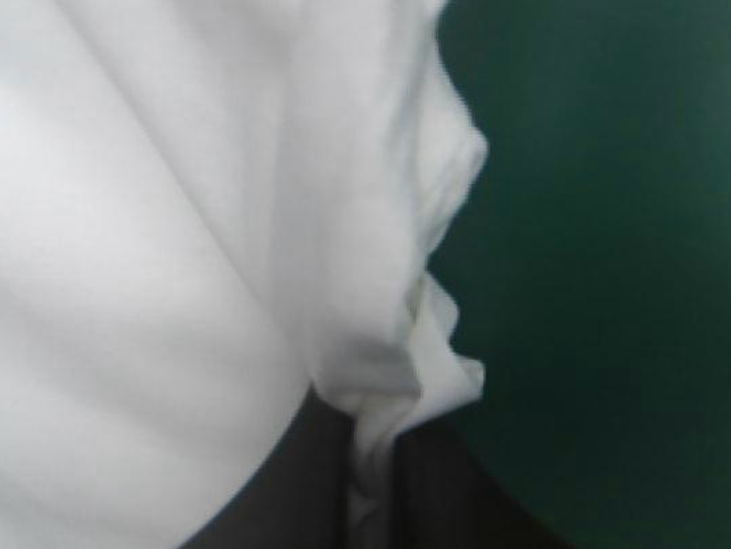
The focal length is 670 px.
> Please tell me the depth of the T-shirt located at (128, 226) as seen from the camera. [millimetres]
Approx. 135 mm
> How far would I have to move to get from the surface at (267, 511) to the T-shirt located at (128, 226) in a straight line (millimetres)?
Approx. 77 mm
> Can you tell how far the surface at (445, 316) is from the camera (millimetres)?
Approx. 120 mm
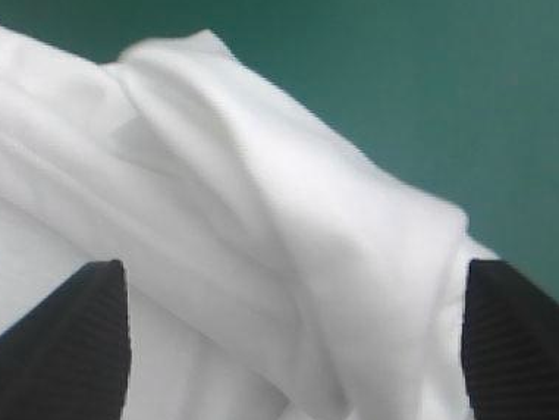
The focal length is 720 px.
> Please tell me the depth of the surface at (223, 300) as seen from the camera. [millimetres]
Approx. 236 mm
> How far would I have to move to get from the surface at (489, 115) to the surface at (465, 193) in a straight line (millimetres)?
Approx. 30 mm
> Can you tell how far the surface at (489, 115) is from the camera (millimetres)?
Approx. 257 mm
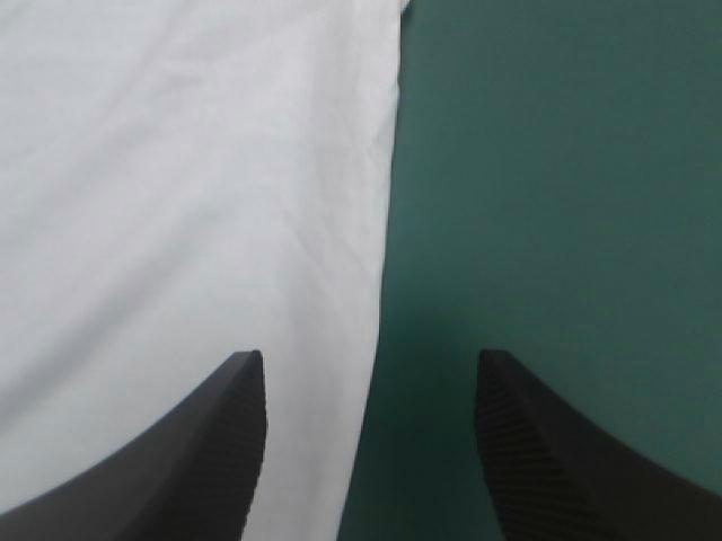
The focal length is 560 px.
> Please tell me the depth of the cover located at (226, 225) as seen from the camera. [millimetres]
Approx. 192 mm
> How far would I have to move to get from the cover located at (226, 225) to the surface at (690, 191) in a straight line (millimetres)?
Approx. 154 mm
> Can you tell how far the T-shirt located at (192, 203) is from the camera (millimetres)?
Approx. 194 mm
